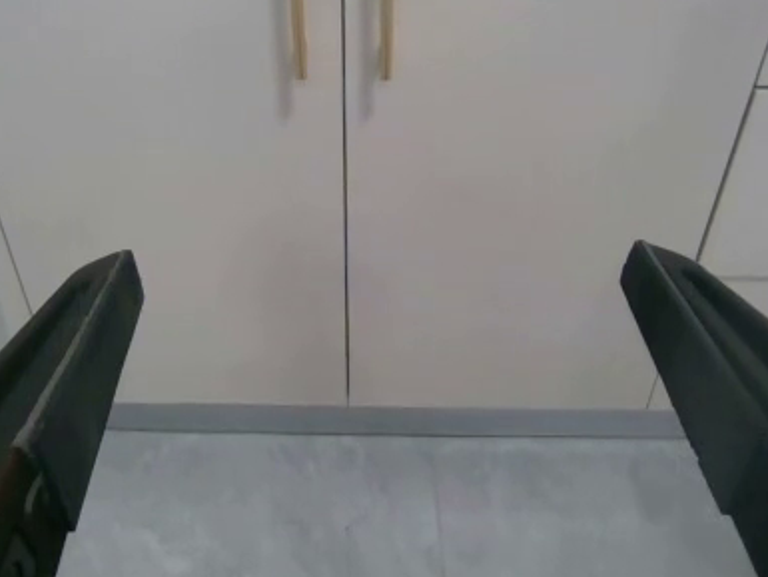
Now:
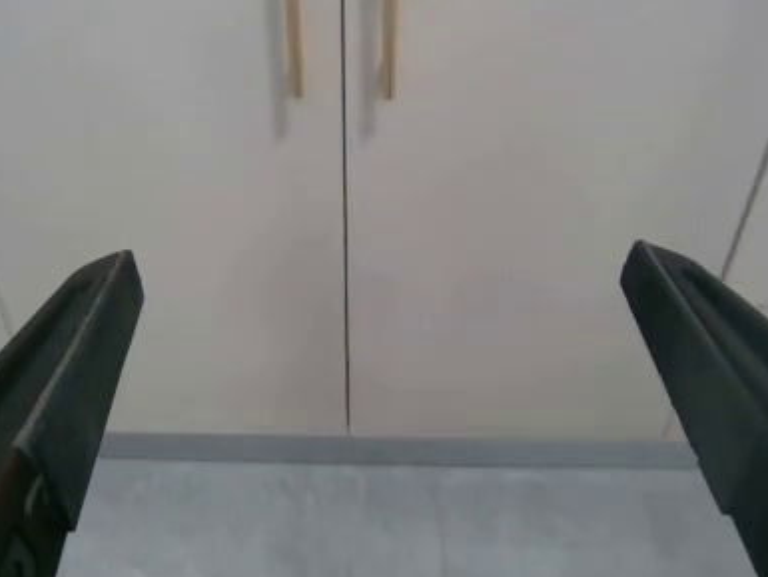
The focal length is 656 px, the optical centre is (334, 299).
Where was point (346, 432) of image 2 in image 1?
[345, 402]
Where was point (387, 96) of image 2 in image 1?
[384, 77]
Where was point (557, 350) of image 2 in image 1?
[546, 322]
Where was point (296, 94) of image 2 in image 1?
[300, 78]
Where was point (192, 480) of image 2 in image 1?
[199, 452]
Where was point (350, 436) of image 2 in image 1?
[349, 406]
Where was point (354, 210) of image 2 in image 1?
[353, 188]
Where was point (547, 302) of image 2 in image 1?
[536, 275]
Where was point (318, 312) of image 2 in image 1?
[319, 286]
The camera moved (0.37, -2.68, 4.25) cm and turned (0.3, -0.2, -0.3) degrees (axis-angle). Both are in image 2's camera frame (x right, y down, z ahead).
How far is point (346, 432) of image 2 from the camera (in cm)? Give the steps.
Match in image 1: (345, 402)
Lens distortion: small
Without the rotation = (345, 402) rotated by (-0.3, 0.2, 0.3) degrees = (347, 406)
Disparity in y = 406 − 432 = -26 px
Pixels from centre = 406 − 299 = 107 px
Depth = (focal length × move down − pixels from centre × move ahead) / disparity = (656 × (-2.68) − 107 × 4.25) / (-26) = (-1758.08 − 454.75) / (-26) = -2212.83 / (-26) = 85.1 cm
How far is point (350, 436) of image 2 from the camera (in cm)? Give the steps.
Match in image 1: (349, 406)
Lens distortion: small
Without the rotation = (349, 406) rotated by (-0.3, 0.2, 0.3) degrees = (351, 410)
Disparity in y = 410 − 436 = -26 px
Pixels from centre = 410 − 299 = 111 px
Depth = (focal length × move down − pixels from centre × move ahead) / disparity = (656 × (-2.68) − 111 × 4.25) / (-26) = (-1758.08 − 471.75) / (-26) = -2229.83 / (-26) = 85.8 cm
